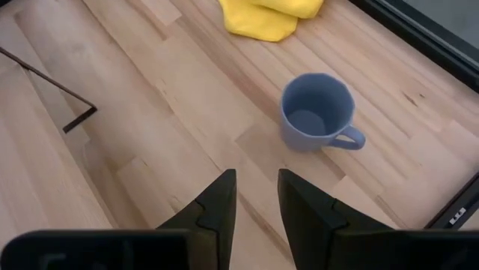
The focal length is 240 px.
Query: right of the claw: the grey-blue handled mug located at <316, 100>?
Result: yes
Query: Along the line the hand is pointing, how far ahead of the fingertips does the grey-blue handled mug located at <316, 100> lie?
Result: approx. 0.253m
